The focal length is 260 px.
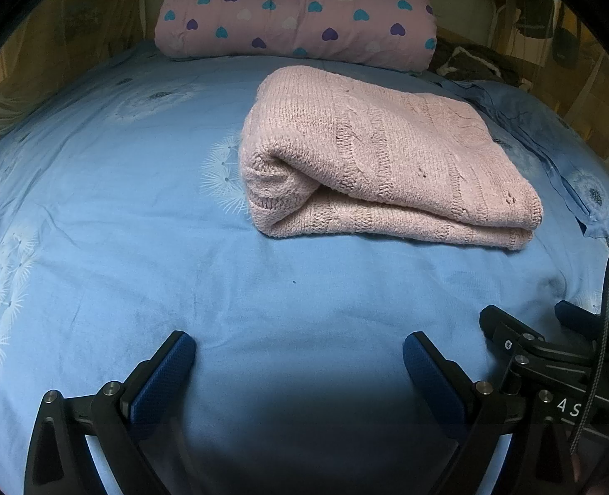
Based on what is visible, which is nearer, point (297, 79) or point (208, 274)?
point (208, 274)

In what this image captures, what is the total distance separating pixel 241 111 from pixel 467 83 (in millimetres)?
728

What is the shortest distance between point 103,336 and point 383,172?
6.64 inches

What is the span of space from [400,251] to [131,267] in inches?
6.05

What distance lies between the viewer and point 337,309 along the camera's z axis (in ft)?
0.379

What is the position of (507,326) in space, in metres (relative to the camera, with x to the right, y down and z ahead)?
(0.100, 0.037, 0.092)

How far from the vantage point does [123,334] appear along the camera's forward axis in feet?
0.312

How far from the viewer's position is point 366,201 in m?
0.140

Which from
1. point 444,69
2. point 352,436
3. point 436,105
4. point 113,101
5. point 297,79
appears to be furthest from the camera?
point 444,69

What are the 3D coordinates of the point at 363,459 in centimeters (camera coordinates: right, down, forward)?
(2.4, 8.2, 7.3)

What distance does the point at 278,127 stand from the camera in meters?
0.122

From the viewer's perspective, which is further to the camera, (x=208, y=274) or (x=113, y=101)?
(x=113, y=101)

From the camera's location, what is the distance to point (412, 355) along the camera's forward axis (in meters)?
0.094

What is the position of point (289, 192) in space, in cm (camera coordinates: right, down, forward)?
(-0.7, -2.7, 12.4)

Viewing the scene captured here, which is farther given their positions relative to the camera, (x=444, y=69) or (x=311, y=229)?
(x=444, y=69)

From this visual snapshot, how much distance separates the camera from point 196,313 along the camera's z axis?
0.108 meters

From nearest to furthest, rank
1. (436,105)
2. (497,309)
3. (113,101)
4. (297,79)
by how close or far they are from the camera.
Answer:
(497,309) < (297,79) < (436,105) < (113,101)

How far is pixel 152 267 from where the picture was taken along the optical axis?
12.1 cm

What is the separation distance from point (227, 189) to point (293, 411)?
13.9cm

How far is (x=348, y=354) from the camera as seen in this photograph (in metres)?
0.102

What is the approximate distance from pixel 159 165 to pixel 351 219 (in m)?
0.163

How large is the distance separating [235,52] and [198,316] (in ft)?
2.560

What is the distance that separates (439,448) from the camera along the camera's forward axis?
7.3cm
